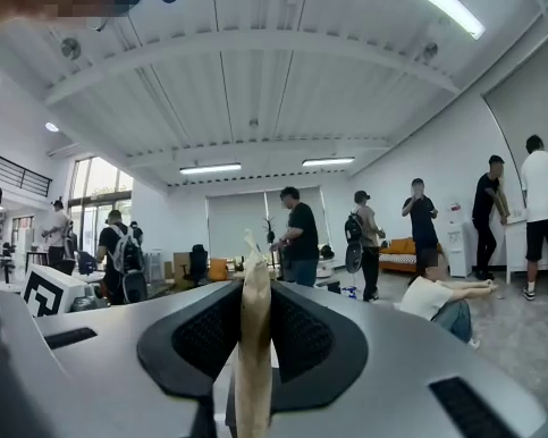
Can you tell how far the surface at 169,229 is from the camera? A rough figure will do. Use a full sentence.
Looking through the camera, the surface at 169,229 is about 4.3 m away.

How far does the surface at 169,229 sit from the surface at 123,170? A rough figure will do. Use a full sentence.
As the crow flies, the surface at 123,170 to the surface at 169,229 is 2.1 m.

Quick one: depth of the surface at 123,170? A rough figure will do. Use a full sentence.
From the lens, the surface at 123,170 is about 2.6 m away.

